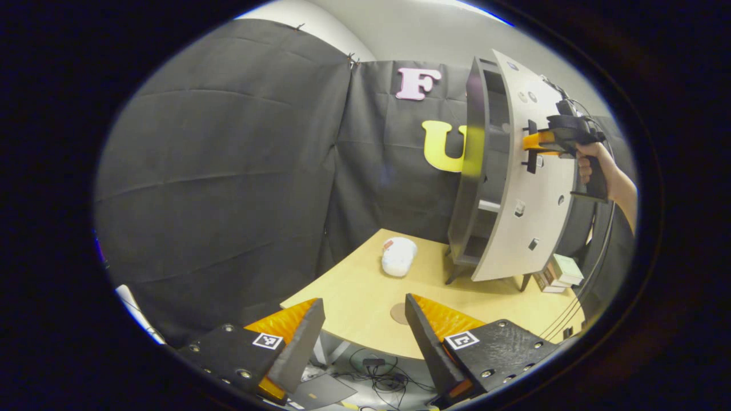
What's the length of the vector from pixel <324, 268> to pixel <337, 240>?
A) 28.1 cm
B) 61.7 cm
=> A) 28.1 cm
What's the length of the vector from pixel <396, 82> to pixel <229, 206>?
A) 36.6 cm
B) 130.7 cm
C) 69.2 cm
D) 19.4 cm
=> B) 130.7 cm
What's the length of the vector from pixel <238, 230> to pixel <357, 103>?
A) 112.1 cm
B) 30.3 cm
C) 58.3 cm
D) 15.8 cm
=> A) 112.1 cm
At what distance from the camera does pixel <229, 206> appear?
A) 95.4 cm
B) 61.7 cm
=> B) 61.7 cm
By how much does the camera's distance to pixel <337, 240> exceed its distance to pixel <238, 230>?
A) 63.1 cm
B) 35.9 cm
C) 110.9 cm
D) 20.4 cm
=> A) 63.1 cm
